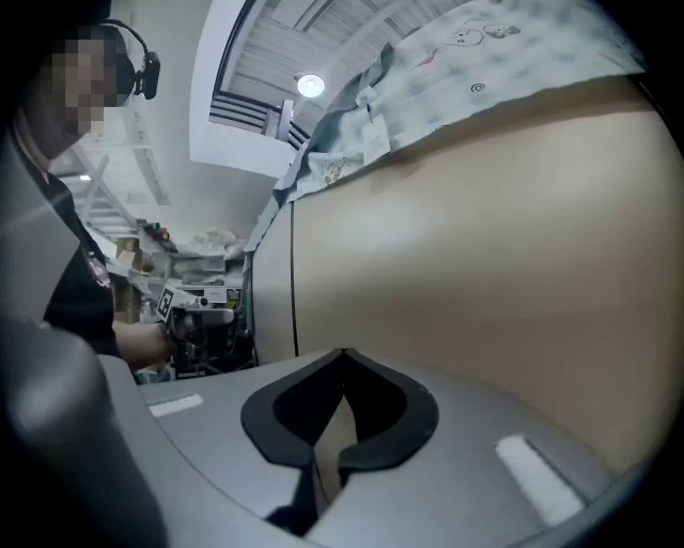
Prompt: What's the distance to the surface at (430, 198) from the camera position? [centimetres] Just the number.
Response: 18.7

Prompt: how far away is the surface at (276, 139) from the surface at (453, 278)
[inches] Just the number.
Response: 91.5

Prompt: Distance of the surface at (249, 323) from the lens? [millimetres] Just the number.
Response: 1151

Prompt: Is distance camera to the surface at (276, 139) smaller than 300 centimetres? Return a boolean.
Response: true

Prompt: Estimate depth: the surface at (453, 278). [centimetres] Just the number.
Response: 16.7

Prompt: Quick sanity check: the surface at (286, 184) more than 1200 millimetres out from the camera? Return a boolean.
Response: false

